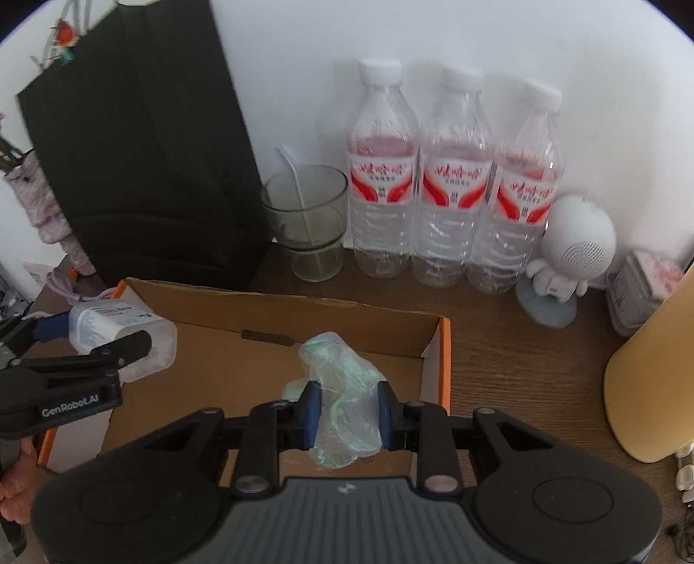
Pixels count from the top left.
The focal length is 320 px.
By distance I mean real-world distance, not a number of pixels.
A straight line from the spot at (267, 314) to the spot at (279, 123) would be 18.8 centimetres long.
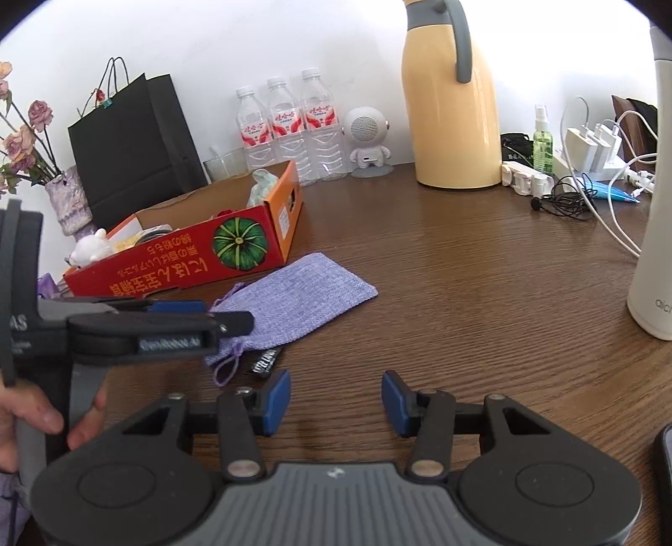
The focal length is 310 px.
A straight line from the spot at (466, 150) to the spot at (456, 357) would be 31.9 centimetres long.
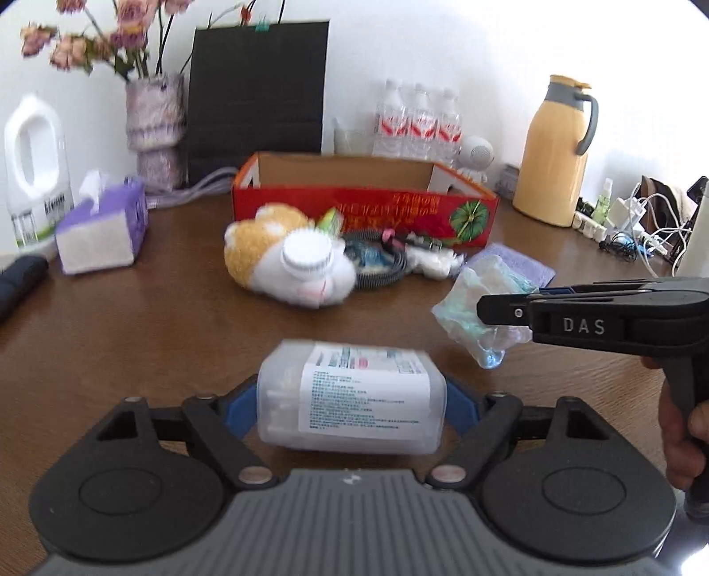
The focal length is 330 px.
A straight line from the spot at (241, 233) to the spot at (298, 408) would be 18.6 centimetres long.
